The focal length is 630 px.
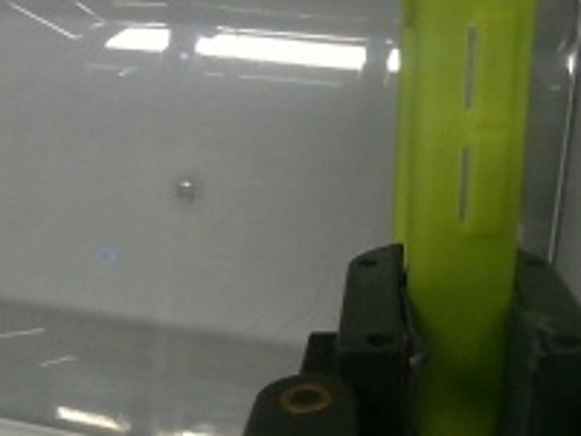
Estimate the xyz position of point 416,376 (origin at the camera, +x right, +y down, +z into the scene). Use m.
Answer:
(0.017, 0.021, 0.080)

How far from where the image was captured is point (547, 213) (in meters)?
0.174

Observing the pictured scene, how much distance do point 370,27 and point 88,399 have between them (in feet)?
0.486

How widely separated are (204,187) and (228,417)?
72 mm

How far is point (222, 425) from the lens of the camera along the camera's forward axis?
0.653ft

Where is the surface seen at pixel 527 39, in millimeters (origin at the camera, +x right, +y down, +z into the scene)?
(29, -22, 75)

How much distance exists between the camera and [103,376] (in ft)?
0.695

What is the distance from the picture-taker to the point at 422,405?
0.085 m

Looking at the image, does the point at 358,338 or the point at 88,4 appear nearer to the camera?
the point at 358,338

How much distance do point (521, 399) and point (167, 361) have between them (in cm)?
14.9

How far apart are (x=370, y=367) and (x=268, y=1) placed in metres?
0.154

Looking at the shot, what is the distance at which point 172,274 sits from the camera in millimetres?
206

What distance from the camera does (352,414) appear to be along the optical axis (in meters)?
0.068

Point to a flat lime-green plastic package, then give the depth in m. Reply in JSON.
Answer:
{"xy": [466, 210], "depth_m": 0.079}

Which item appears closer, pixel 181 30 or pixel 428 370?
pixel 428 370

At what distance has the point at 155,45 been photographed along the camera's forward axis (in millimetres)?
213

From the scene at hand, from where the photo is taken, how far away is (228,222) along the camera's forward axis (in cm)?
20.2

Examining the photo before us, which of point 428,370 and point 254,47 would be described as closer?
point 428,370
